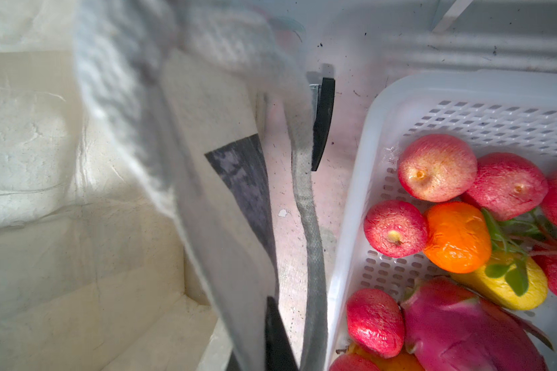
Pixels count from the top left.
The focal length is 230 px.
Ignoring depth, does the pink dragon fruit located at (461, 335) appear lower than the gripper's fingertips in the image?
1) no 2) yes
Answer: 2)
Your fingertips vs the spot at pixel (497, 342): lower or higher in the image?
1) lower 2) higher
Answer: 2)
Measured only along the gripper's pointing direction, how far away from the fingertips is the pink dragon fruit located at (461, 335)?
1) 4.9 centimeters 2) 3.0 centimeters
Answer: 1)
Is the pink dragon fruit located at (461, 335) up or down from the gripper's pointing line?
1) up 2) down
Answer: 2)
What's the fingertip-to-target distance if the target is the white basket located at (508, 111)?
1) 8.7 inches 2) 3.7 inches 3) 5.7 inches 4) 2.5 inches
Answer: 1)
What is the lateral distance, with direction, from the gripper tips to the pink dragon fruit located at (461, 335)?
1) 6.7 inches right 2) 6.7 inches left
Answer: 1)
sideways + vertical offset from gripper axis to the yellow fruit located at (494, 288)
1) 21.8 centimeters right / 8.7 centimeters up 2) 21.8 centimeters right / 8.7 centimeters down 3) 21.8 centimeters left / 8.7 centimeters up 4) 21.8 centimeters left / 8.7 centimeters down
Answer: 2)
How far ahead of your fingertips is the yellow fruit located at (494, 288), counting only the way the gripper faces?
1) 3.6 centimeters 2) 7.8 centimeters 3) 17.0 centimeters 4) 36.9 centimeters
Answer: 2)
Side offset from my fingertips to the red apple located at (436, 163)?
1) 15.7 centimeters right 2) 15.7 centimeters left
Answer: 1)
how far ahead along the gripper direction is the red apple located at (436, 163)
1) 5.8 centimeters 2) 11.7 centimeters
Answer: 2)
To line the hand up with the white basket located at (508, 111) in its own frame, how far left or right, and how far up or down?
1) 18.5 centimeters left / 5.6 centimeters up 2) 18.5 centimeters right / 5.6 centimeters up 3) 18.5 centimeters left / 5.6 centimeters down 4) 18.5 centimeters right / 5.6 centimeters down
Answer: 2)
